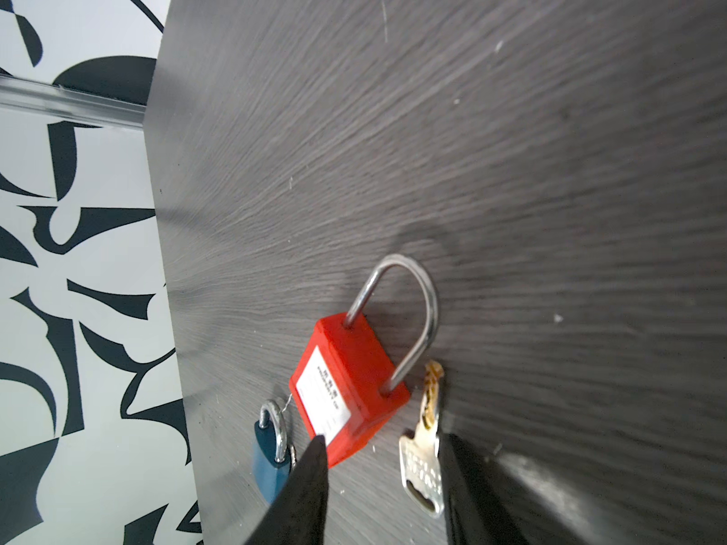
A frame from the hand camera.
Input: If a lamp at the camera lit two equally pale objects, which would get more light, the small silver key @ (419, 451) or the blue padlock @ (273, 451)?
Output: the small silver key
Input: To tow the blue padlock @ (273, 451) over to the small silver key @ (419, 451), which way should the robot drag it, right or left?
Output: right
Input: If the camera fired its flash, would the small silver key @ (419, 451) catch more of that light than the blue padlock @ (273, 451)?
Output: yes
